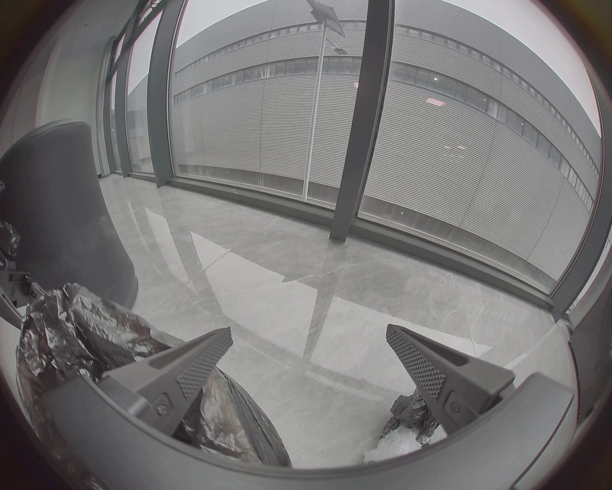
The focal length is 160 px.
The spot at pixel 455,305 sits 381 millimetres from the camera.
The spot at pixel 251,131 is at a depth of 656 millimetres.
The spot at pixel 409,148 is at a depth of 450 millimetres.
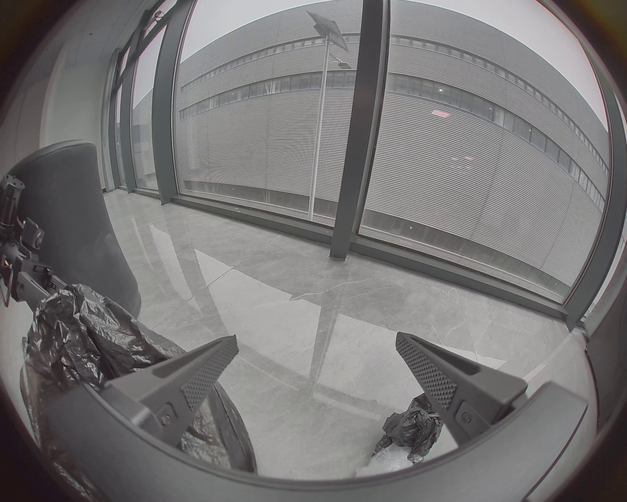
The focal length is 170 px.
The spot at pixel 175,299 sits 374 millimetres from the camera.
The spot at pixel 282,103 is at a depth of 556 millimetres.
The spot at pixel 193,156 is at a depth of 870 millimetres.
